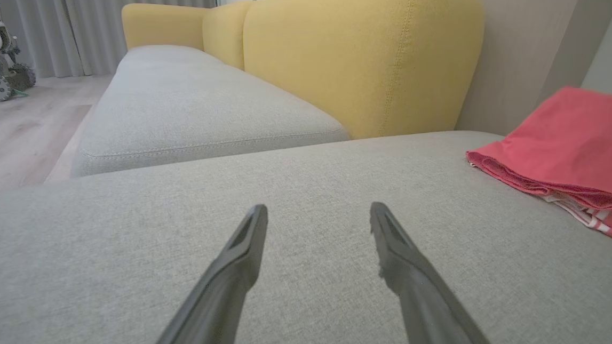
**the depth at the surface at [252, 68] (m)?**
Approximately 1.34 m.

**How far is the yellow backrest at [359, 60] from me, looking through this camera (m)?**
That's 0.64 m.

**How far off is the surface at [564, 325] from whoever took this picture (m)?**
Roughly 0.14 m.

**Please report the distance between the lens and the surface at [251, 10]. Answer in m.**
The surface at [251, 10] sits about 1.28 m away.

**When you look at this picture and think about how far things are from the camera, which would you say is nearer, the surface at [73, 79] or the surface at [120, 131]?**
the surface at [120, 131]

